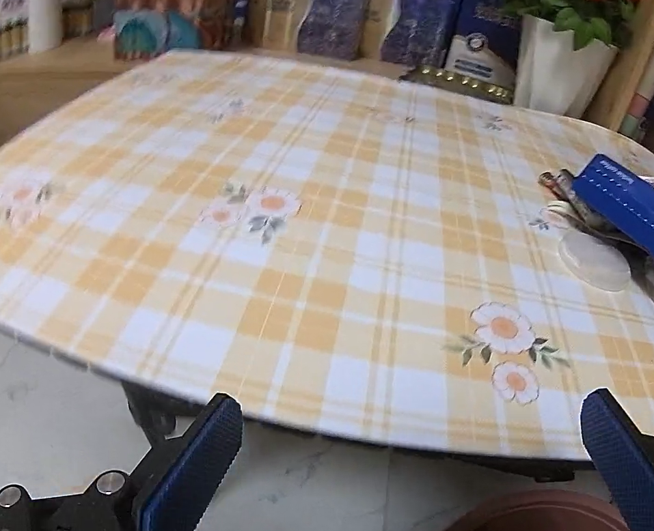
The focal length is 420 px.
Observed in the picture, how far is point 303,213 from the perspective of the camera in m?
0.284

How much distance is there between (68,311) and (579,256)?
1.115 feet

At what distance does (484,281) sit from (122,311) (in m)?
0.213

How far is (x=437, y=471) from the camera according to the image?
24.99 inches

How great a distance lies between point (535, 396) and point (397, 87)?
1.602 ft

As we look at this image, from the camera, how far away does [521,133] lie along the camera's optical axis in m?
0.497

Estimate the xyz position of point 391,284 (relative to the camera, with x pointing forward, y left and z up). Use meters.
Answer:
(0.241, -0.037, -0.011)

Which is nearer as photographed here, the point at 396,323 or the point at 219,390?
the point at 219,390

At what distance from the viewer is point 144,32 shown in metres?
0.634

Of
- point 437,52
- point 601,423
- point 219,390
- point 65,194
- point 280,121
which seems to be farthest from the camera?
point 437,52

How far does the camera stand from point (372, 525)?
558 millimetres

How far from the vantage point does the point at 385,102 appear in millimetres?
493

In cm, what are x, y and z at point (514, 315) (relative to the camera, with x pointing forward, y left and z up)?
(23.1, -11.1, -3.0)

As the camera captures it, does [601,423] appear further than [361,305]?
No

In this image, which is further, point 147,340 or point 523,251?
point 523,251

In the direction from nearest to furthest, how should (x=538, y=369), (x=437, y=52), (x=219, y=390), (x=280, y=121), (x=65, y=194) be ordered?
(x=219, y=390) < (x=538, y=369) < (x=65, y=194) < (x=280, y=121) < (x=437, y=52)

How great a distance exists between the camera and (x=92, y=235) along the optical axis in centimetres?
24.2

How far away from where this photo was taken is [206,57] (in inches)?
22.88

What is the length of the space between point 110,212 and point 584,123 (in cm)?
68.5

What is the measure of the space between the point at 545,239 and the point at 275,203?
0.209 m

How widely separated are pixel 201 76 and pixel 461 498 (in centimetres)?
74.7

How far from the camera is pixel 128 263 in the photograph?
0.228m

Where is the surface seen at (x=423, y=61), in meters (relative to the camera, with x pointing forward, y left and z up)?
(0.780, -0.183, 0.424)
